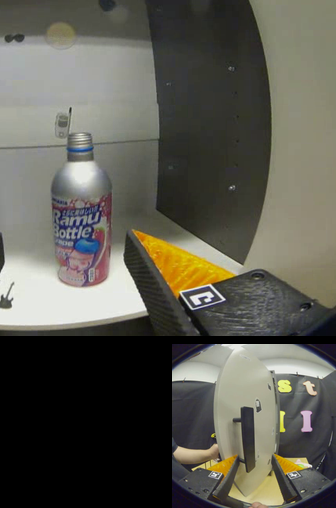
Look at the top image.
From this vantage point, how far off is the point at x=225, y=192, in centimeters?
Roughly 33.0 centimeters.
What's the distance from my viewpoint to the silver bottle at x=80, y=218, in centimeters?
It's 22.5 centimeters away.
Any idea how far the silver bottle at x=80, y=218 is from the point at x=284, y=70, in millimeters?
About 252 millimeters, straight-line.
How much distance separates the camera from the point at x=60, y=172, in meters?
The camera is 0.226 meters from the point at x=60, y=172.
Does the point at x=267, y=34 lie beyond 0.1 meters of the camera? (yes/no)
yes
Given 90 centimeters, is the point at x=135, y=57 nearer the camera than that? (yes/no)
yes
